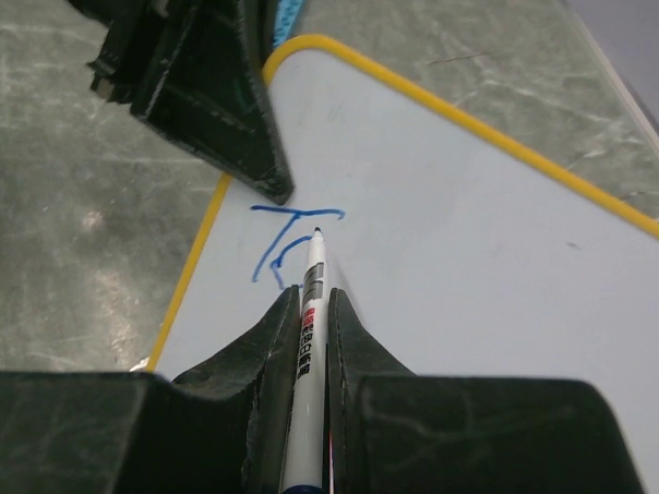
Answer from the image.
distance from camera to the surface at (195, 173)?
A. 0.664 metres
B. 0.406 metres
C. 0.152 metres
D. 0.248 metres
B. 0.406 metres
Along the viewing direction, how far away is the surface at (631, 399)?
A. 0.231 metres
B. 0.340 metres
A. 0.231 metres
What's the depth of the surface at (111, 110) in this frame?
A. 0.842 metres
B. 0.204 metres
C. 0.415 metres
C. 0.415 metres
